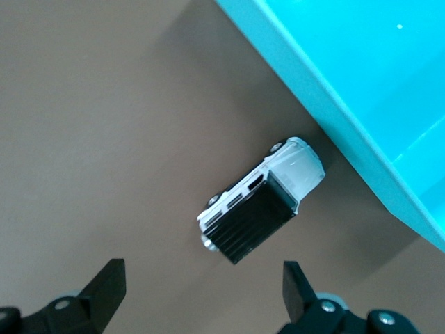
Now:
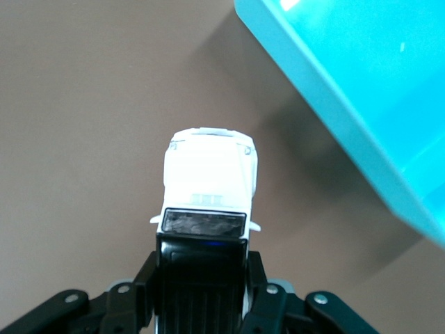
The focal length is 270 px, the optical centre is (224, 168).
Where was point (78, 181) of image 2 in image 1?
[36, 192]
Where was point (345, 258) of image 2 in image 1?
[337, 262]
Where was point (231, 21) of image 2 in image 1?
out of view
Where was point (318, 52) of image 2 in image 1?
[304, 35]
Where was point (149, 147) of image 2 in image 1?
[115, 150]
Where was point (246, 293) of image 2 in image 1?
moved
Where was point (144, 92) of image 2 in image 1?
[105, 86]
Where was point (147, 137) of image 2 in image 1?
[112, 138]
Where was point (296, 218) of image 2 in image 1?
hidden
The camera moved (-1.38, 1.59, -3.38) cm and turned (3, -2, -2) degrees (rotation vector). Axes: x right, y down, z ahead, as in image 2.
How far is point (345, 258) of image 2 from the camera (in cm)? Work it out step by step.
In image 1: (337, 262)
Lens distortion: small
Corrected for the turn = (337, 262) rotated by (-3, 2, 2) degrees = (347, 284)
Shift in y = 284 - 258 = 26 px
Pixels from centre = 284 - 168 = 116 px
Depth = (focal length * move down - pixels from centre * move ahead) / shift = (270 * 1.59 - 116 * (-3.38)) / 26 = (429.3 - (-392.08)) / 26 = 821.38 / 26 = 31.6 cm
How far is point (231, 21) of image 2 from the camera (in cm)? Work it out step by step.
In image 1: out of view, so can't triangulate
Depth by eye ~ 27.9 cm
